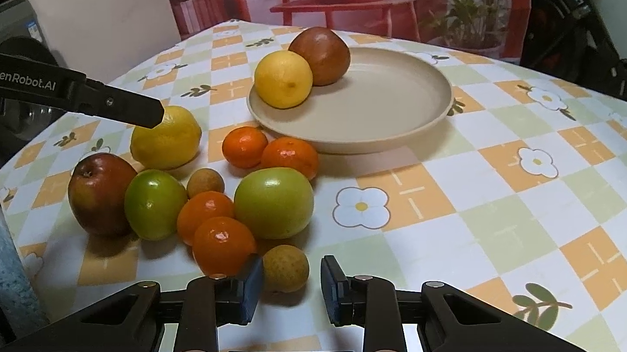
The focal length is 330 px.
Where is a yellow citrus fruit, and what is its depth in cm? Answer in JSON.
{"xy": [283, 80], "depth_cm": 28.4}
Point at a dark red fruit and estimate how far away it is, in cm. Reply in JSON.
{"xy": [320, 56], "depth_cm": 30.4}
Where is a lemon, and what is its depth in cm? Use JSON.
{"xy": [167, 138], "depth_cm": 24.8}
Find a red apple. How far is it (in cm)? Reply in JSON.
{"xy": [99, 194], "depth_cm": 19.7}
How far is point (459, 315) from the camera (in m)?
0.075
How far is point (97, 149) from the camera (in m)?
0.334
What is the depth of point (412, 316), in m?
0.084
